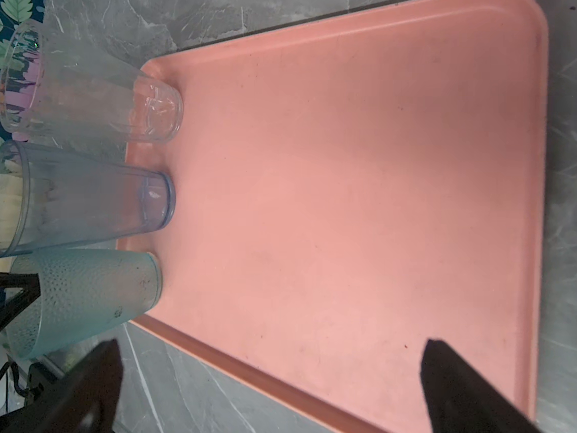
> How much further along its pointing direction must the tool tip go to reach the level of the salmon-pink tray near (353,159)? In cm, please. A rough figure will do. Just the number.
16
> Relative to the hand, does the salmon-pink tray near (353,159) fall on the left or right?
right
